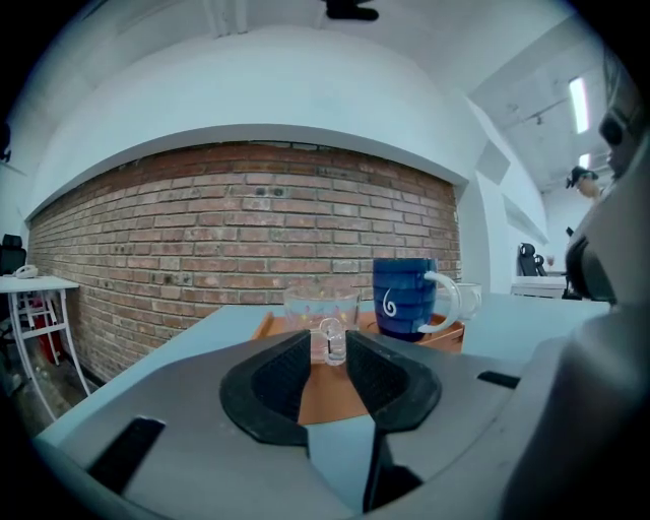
Query: What's the z-distance of the blue mug @ <403, 297> from the camera, in mm? Leave out the unit.
Result: 141
Query: What's the z-distance of the point at <435, 192> from the camera, in mm? Leave out the unit.
Result: 761
Query: What's the z-distance of the point at <429, 319> from the camera, in mm? Leave out the unit.
Result: 144
Query: What's the z-distance of the point at <402, 275> from the camera, in mm? Leave out the unit.
Result: 141
Query: What's the z-distance of the point at <218, 206> from the camera, in mm? Leave out the unit.
Result: 509
